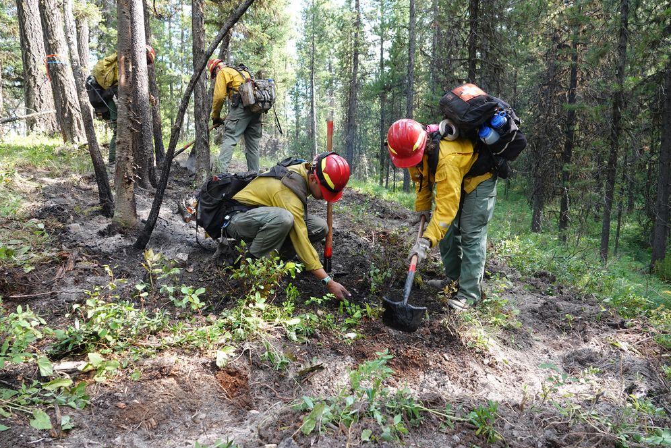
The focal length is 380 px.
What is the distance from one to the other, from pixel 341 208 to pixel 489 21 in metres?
7.15

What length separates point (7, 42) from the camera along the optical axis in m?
17.9

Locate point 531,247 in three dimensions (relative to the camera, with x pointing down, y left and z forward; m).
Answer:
(0.42, -3.43, 6.63)

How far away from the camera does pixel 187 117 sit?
31.8 meters

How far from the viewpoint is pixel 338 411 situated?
87.5 inches

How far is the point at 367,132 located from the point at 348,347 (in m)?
39.1

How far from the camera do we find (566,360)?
11.1 ft

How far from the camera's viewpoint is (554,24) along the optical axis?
14.1m

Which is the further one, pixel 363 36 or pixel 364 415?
pixel 363 36

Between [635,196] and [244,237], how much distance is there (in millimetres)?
17846

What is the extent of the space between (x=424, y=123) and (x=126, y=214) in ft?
39.4

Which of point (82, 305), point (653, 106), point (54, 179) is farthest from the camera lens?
point (653, 106)

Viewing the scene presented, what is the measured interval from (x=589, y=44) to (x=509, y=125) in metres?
12.6

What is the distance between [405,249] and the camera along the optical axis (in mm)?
4515

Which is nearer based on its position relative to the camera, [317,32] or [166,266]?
[166,266]

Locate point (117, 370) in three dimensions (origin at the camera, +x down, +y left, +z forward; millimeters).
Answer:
(950, 1410, 2456)

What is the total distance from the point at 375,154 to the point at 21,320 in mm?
34542

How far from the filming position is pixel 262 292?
11.0 feet

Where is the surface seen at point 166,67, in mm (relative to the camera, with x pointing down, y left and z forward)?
(-7692, 8267, 18608)

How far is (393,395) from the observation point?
2.60 metres

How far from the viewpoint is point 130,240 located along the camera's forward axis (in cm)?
433

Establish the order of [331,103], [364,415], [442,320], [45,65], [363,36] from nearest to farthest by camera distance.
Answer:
[364,415] → [442,320] → [45,65] → [363,36] → [331,103]

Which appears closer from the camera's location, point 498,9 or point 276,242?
point 276,242
